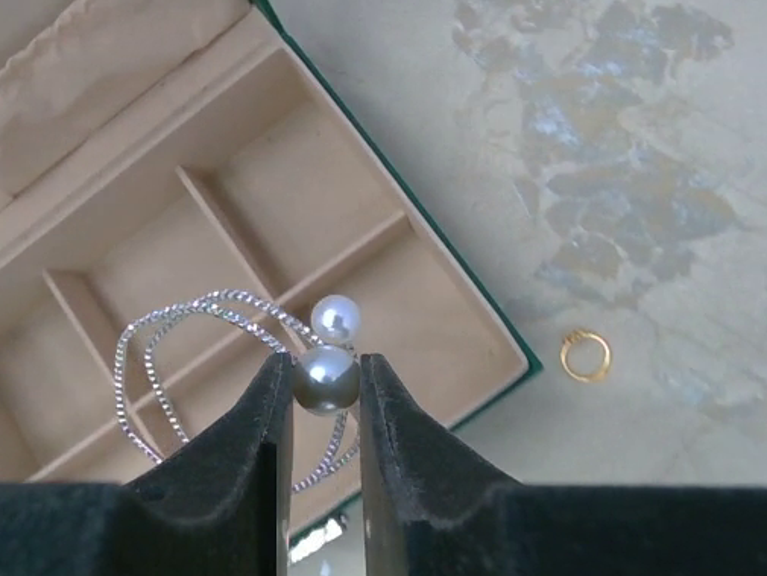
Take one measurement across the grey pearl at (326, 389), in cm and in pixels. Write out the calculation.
True size ~ 1.5 cm
Endpoints: (326, 345), (326, 414)
Apparent size = 414 - 345 = 69 px
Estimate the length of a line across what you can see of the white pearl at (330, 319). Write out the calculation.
True size ~ 1.1 cm
Endpoints: (312, 319), (360, 319)
Apparent size = 360 - 312 = 48 px
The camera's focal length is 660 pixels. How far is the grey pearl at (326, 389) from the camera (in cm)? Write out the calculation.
Distance = focal length * true size / apparent size = 660 * 1.5 / 69 = 14.3 cm
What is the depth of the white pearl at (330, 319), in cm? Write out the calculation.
Distance = focal length * true size / apparent size = 660 * 1.1 / 48 = 15.1 cm
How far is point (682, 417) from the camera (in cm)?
29.0
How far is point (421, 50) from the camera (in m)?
0.323
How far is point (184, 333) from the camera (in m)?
0.327
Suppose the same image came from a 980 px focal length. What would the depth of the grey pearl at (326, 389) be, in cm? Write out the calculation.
Distance = focal length * true size / apparent size = 980 * 1.5 / 69 = 21.3 cm
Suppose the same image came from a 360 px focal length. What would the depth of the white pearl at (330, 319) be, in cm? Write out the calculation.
Distance = focal length * true size / apparent size = 360 * 1.1 / 48 = 8.3 cm
